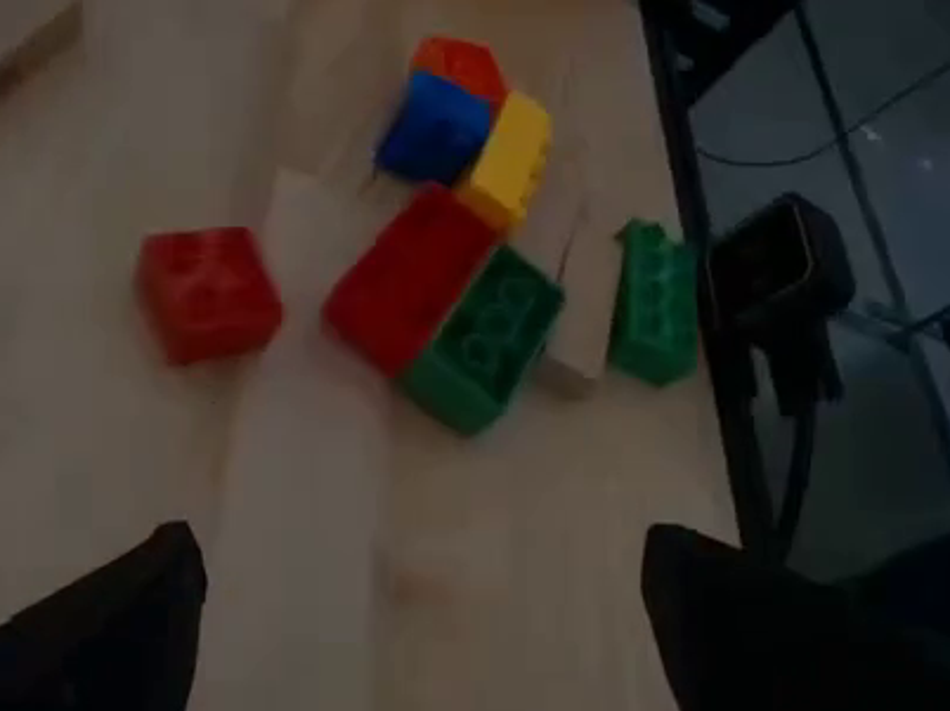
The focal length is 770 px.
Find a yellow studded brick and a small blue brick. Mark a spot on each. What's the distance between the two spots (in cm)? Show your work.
Yellow studded brick: pixel (495, 190), depth ≈ 26.6 cm
Small blue brick: pixel (438, 133), depth ≈ 27.5 cm
Gap in the image plane ≈ 3.0 cm
Depth gap = 27.5 - 26.6 = 0.9 cm
Straight-line distance = sqrt(gap in the image plane^2 + depth gap^2) = sqrt(3.0^2 + 0.9^2) = 3.1 cm
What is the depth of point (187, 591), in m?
0.096
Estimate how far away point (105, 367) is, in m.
0.212
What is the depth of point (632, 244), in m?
0.309
